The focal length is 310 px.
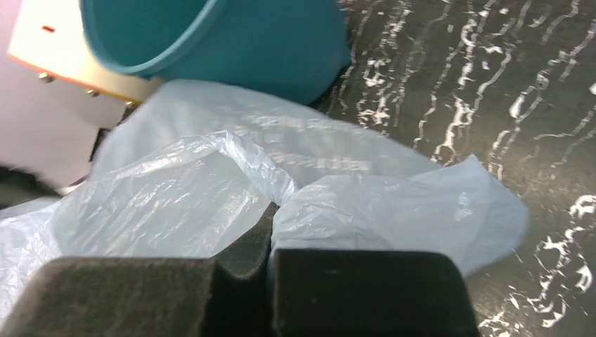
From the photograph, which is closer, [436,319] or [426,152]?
[436,319]

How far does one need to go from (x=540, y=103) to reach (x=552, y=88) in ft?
0.07

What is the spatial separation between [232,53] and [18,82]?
0.62 meters

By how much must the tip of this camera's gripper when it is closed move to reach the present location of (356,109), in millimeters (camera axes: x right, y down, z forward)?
(94, -111, 305)

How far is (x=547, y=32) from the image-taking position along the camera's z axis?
347mm

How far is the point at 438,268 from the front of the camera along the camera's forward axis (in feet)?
0.11

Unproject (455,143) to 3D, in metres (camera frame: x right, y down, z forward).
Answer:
(0.199, -0.036, 0.384)

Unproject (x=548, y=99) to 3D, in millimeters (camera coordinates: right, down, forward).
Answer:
(283, -82, 341)

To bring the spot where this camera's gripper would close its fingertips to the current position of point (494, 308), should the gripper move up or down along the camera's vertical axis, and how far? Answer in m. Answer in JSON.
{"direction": "down", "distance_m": 0.142}

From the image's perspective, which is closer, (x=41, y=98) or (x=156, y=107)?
(x=156, y=107)

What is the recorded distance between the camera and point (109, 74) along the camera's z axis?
19.03 inches

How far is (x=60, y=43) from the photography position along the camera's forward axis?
1.467 ft

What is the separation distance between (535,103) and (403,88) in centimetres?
15.2

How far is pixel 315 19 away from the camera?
334 mm

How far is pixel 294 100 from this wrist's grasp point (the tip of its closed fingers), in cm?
30.2

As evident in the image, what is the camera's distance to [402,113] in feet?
1.38

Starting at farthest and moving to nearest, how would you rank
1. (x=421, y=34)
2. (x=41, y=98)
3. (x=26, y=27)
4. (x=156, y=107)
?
(x=41, y=98) → (x=26, y=27) → (x=421, y=34) → (x=156, y=107)

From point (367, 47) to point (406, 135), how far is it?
148 mm

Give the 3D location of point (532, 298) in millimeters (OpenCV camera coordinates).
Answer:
(260, 141, 334)

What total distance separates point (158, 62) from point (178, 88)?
0.128 feet

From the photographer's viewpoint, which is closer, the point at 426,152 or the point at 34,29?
the point at 426,152

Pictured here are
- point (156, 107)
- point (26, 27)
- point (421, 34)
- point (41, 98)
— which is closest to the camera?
point (156, 107)

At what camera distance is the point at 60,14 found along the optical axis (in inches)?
17.47

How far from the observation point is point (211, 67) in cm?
28.6

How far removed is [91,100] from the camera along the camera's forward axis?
2.433 ft

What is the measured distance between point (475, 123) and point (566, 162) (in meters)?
0.10

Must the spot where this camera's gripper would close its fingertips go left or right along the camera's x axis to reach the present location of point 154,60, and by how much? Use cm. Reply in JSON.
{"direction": "left", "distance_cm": 11.2}
